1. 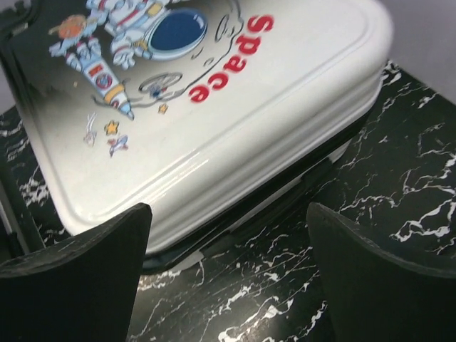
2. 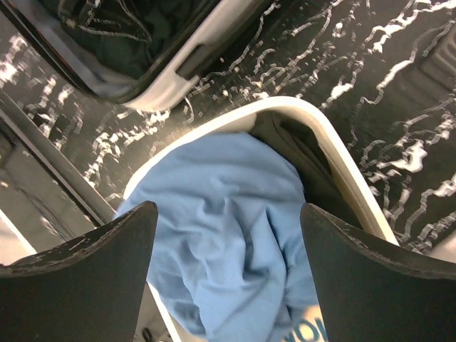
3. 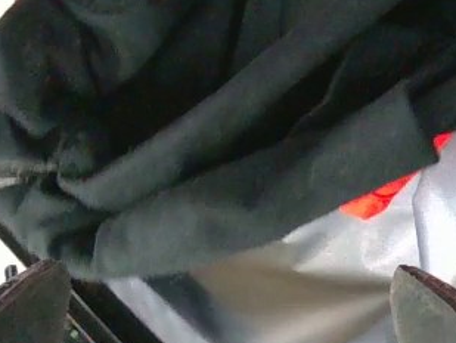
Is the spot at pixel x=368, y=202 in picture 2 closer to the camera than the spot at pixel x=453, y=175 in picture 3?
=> No.
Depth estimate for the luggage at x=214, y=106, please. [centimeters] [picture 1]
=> 26.5
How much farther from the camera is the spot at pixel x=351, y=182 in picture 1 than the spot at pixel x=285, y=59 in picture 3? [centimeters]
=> 28.1
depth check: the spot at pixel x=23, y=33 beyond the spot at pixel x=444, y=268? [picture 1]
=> Yes.
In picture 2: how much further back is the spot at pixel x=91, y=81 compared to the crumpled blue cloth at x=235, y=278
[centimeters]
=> 8.9
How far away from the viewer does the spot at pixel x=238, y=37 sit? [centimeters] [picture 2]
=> 39.6
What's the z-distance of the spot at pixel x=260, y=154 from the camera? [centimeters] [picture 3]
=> 17.2
